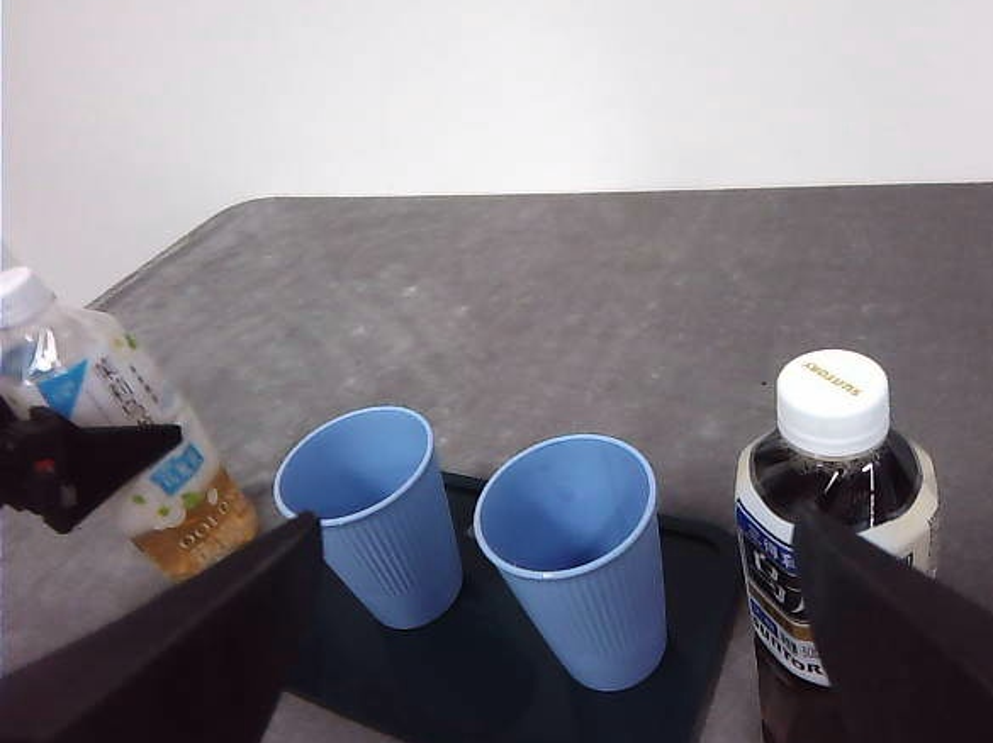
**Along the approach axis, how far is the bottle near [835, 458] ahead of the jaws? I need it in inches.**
Around 3.5 in to go.

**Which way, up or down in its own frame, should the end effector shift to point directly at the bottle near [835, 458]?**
Shift down.

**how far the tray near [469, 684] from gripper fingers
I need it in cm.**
Close to 30.9 cm.

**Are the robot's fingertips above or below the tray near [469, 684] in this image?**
The robot's fingertips appear above the tray near [469, 684] in the image.

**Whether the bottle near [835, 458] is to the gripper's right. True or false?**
true

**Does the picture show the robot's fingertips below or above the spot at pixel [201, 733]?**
In the picture, the robot's fingertips are above the spot at pixel [201, 733].

